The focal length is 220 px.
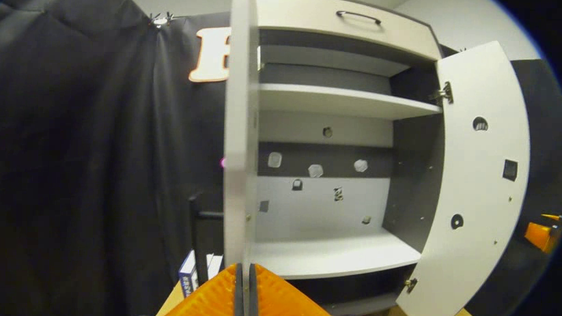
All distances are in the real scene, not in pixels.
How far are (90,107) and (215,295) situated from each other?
79.3 cm

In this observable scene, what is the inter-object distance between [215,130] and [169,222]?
17.71 inches

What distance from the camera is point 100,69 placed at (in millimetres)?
537

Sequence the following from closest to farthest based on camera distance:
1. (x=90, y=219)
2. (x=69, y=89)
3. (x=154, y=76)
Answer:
(x=69, y=89)
(x=90, y=219)
(x=154, y=76)

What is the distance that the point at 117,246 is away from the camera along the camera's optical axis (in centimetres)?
58.4

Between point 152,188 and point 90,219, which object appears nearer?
point 90,219

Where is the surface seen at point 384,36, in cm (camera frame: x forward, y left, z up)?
(36.6, -23.9, 29.8)

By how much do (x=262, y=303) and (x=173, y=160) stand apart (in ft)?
2.460

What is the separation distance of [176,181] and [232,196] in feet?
2.260

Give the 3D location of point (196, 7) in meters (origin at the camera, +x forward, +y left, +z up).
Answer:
(0.707, 0.338, 0.790)

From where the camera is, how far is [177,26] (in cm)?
70.3

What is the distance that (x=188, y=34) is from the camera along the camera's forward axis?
27.92 inches

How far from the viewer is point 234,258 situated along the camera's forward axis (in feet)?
0.459

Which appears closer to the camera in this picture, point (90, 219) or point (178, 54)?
point (90, 219)

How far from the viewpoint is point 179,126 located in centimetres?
72.4

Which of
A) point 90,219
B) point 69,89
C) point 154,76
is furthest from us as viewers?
point 154,76

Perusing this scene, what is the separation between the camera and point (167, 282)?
0.783 meters

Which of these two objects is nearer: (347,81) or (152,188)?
(347,81)

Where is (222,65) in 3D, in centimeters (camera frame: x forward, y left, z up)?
(71.9, 20.3, 39.3)

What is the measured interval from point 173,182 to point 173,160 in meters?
0.093

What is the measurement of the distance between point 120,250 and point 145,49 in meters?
0.939

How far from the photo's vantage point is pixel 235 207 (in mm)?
140

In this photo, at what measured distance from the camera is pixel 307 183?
23.58 inches
